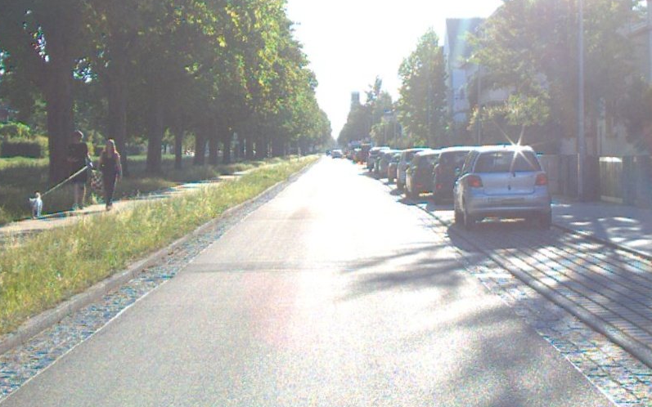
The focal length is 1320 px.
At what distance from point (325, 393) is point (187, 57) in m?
49.7

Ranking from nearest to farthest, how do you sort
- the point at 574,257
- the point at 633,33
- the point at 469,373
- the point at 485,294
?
the point at 469,373
the point at 485,294
the point at 574,257
the point at 633,33

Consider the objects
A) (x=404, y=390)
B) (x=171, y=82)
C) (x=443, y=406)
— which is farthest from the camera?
(x=171, y=82)

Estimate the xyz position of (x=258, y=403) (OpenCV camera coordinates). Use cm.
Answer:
(-39, 111, 777)

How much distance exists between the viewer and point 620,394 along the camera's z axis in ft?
26.9

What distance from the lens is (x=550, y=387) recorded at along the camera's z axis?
8.42m

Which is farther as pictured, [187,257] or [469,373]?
[187,257]

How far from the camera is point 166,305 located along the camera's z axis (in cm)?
1319

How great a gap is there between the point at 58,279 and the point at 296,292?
2521 millimetres

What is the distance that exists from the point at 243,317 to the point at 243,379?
3.36 m

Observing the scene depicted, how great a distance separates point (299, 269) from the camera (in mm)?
17234

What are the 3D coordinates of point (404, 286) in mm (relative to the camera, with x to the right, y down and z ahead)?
(885, 885, 14894)

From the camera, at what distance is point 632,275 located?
1565 centimetres

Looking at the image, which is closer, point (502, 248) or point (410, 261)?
point (410, 261)

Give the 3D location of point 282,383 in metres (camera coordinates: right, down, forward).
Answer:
(-0.28, 1.09, 8.46)

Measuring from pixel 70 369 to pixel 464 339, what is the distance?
10.1 ft

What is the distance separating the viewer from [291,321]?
1159cm

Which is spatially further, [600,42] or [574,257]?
[600,42]

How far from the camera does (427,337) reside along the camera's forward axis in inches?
418

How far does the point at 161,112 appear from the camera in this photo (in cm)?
6241

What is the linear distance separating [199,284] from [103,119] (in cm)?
4835

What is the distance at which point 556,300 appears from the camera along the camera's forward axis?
13.6m

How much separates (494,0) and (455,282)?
28.4m
